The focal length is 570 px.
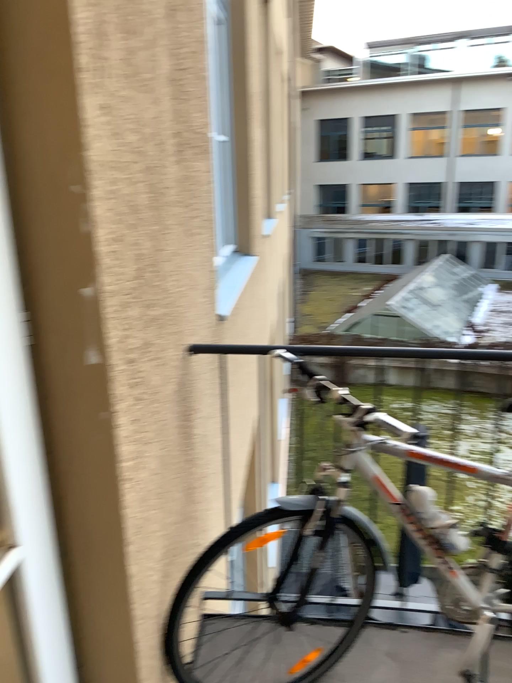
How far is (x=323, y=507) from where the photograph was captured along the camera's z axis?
63.1 inches

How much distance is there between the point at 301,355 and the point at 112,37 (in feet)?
3.51

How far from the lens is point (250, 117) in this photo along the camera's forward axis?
4152 mm

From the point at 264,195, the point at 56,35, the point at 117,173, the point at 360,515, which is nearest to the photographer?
the point at 56,35

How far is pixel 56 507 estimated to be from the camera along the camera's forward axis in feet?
3.99

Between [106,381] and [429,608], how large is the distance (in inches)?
58.6

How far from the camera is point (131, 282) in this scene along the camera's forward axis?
125 centimetres

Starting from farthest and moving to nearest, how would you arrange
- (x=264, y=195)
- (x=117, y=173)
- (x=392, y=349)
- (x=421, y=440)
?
(x=264, y=195), (x=392, y=349), (x=421, y=440), (x=117, y=173)

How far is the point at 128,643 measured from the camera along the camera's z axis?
4.30 ft

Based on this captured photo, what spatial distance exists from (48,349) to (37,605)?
1.66ft

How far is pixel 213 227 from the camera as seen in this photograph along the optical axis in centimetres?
367

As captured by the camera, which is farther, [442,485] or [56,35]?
[442,485]

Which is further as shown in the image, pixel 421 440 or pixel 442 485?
pixel 442 485

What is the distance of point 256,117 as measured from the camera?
4.22m

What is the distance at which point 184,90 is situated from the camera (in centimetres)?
171

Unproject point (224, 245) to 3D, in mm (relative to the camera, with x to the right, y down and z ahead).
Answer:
(-209, -599, 3830)

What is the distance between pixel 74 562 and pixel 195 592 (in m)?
0.51

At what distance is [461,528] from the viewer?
5.89ft

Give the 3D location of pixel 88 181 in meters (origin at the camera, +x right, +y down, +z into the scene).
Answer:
(-0.30, -0.27, 1.02)

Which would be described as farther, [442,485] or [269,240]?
[269,240]

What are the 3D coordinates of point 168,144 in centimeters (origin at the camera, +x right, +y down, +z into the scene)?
(-24, -52, 155)

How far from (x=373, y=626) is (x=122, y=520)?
4.02 feet

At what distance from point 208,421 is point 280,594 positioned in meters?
0.71
